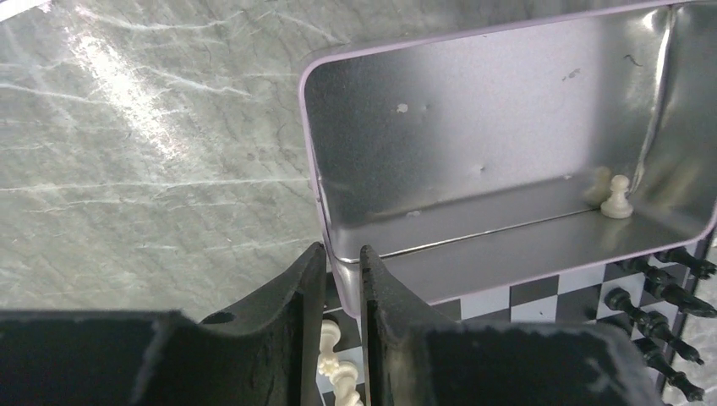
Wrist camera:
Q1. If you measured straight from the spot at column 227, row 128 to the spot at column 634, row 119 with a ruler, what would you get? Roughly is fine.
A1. ~22 cm

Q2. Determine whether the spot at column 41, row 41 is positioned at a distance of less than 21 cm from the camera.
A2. Yes

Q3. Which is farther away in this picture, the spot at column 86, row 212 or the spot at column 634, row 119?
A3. The spot at column 634, row 119

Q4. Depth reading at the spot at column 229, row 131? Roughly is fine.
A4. ~17 cm

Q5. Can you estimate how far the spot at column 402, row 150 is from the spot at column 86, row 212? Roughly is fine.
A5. ~16 cm

